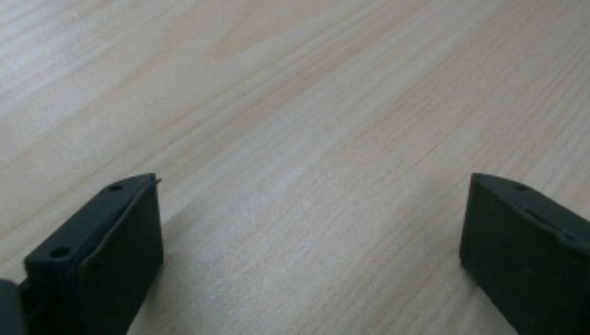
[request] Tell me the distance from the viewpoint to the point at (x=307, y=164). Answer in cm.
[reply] Approximately 12.2 cm
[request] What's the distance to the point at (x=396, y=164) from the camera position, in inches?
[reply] Approximately 4.9 in
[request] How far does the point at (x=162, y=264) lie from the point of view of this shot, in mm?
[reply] Approximately 105 mm
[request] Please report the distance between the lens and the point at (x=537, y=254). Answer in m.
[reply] Approximately 0.071 m
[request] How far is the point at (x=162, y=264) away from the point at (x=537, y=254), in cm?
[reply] Approximately 8.6 cm
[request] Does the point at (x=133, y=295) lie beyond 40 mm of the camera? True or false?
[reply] True
